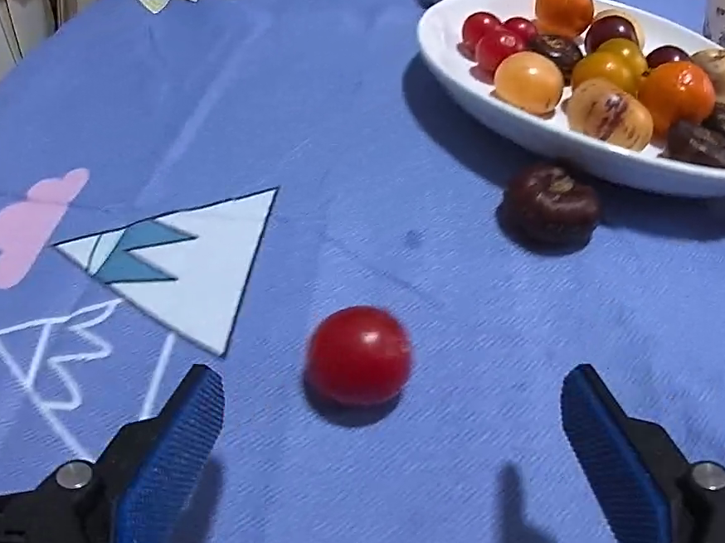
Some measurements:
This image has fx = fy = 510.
What depth would a depth sensor at the camera report for the tomato? I need it in cm. No need to be exact.
approximately 14 cm
Measure the straight-line distance from the tomato near (357, 355) to the dark fruit near (552, 206). I need it in cm. No need to be exact.
approximately 11 cm
How wide does the tomato measure? I need it in cm. No need to be exact.
approximately 3 cm
Tell me the distance from the viewpoint to the dark fruit. I need it in cm. No need to be exact.
approximately 20 cm
